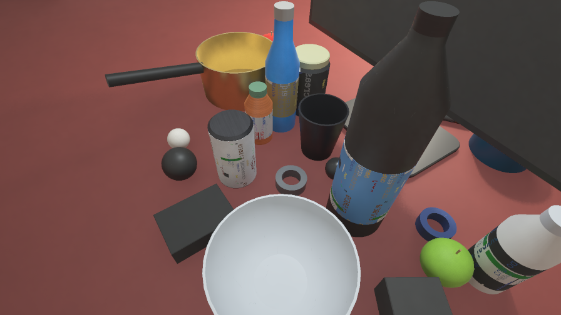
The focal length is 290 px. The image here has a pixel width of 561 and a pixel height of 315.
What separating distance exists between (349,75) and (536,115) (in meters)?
0.414

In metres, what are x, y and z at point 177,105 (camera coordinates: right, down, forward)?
(-0.225, -0.114, 0.623)

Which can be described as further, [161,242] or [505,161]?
[505,161]

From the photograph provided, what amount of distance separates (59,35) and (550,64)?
1.090 meters

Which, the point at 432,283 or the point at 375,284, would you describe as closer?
the point at 432,283

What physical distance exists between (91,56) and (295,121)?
0.579 meters

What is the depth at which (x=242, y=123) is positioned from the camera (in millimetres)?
410

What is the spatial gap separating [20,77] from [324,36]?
78.6 cm

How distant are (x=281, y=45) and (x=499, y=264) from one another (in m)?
0.414

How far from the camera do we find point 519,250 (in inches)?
12.19

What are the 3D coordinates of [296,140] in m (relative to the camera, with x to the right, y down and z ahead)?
(0.031, -0.033, 0.560)

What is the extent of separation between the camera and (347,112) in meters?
0.467

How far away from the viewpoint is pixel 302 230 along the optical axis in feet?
1.329

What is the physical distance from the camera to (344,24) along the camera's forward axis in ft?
1.903

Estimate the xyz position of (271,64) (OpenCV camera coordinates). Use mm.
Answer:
(-15, -154, 471)

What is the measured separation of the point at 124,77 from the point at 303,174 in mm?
349

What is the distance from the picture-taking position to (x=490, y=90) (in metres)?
0.394

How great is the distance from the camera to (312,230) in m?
0.399

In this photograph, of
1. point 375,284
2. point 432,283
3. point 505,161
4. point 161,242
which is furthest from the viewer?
point 505,161

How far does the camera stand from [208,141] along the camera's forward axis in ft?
1.816

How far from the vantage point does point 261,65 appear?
0.695m

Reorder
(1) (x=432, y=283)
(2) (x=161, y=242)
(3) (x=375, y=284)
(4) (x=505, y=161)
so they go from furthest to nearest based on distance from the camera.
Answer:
(4) (x=505, y=161) > (2) (x=161, y=242) > (3) (x=375, y=284) > (1) (x=432, y=283)

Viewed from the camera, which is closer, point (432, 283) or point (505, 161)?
point (432, 283)
